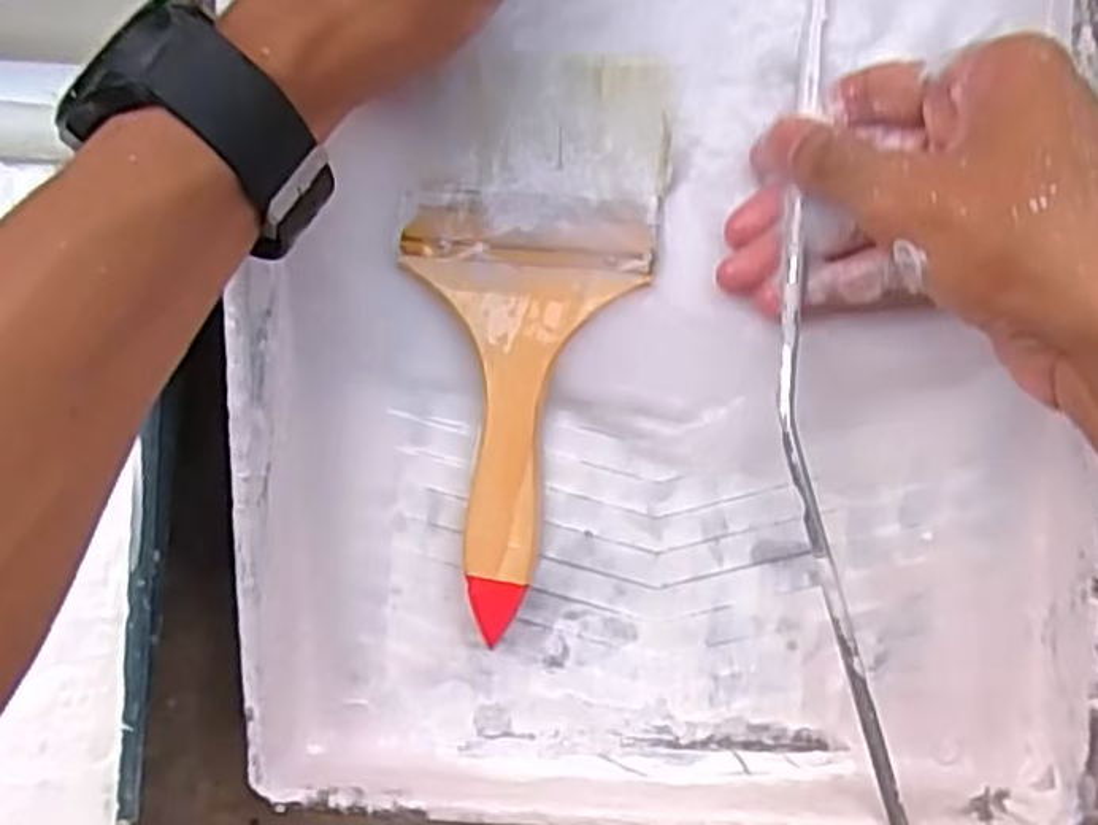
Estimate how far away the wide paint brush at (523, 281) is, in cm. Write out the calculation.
Edges: (659, 62), (471, 610)
Real size across the view ≈ 19.7 cm
Size in pixels = √((659 - 471)² + (610 - 62)²) = 579 px
Focal length ≈ 980 px
Distance from the camera = focal length · real size / size in pixels = 980 · 19.7 / 579 = 33.3 cm
